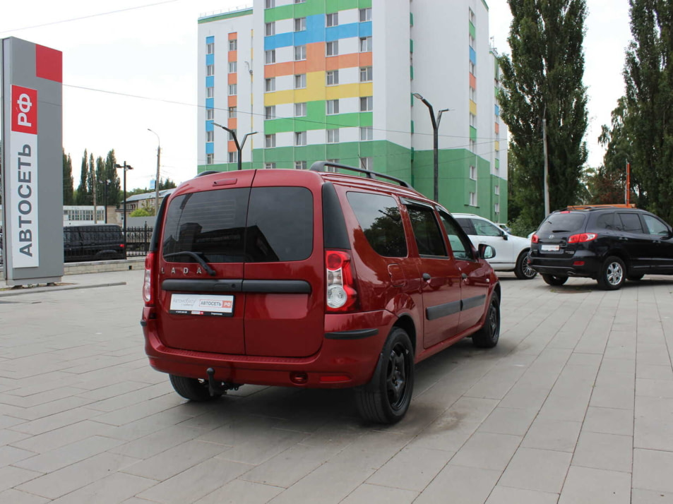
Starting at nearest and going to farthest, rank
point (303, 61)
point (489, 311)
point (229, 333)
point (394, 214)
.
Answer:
point (229, 333), point (394, 214), point (489, 311), point (303, 61)

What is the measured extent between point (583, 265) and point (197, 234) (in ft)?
33.6

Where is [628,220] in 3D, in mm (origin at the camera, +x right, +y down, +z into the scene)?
(6482, -698, 13281)

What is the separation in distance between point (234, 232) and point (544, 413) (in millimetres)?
2651

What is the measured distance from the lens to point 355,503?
2990 mm

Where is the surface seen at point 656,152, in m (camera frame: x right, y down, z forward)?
(13.89, -4.31, 25.94)

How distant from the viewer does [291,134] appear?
44.1 metres

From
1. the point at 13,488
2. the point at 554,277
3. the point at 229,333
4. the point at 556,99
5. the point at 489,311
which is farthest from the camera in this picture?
the point at 556,99

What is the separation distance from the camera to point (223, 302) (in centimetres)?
409

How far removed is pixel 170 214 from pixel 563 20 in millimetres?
30128

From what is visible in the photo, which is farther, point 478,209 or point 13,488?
point 478,209

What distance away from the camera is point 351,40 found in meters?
41.5

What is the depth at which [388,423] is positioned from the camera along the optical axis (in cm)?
422

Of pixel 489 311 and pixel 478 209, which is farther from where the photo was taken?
pixel 478 209

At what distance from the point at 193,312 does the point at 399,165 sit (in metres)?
39.5

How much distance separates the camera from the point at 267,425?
4289 millimetres

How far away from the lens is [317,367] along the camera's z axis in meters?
3.84

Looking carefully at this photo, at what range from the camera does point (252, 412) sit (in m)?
4.61

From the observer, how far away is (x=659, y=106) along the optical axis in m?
25.6

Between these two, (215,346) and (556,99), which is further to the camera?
(556,99)

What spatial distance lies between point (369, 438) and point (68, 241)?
23.4m

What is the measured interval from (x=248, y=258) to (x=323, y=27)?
136ft

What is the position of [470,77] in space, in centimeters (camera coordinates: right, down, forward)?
(1017, -1325, 4531)
